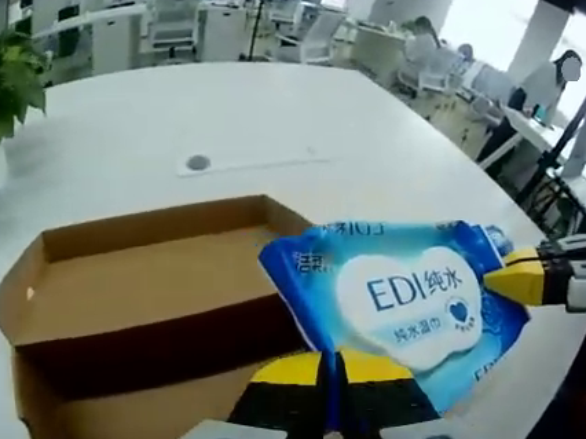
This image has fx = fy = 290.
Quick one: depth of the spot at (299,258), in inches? ~5.3 in
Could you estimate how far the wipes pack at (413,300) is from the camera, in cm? ~14.4 cm
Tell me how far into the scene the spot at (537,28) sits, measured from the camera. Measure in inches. ~99.2 in
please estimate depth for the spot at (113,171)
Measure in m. ~0.421 m
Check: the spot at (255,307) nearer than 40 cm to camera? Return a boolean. true
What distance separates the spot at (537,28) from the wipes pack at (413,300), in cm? ~529.8 cm
